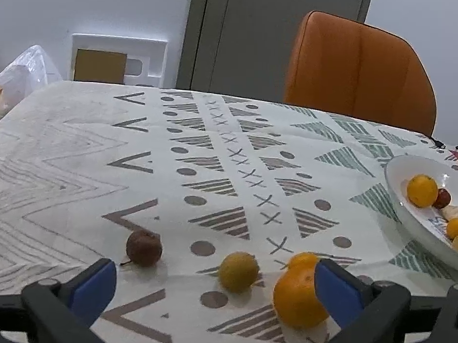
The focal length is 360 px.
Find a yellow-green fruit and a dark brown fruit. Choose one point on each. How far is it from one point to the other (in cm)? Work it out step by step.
Yellow-green fruit: pixel (238, 271), depth ≈ 22.7 cm
Dark brown fruit: pixel (144, 248), depth ≈ 22.8 cm
Offset across the image ≈ 6.3 cm
Depth offset = 22.8 − 22.7 = 0.1 cm
Total distance = √(offset across the image² + depth offset²) = √(6.3² + 0.1²) = 6.3 cm
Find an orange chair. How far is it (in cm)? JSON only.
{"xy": [359, 71], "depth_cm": 83.0}
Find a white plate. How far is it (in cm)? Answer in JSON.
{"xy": [415, 223], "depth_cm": 28.6}
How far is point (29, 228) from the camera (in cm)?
23.4
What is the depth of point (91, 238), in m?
0.240
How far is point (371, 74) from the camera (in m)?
0.833
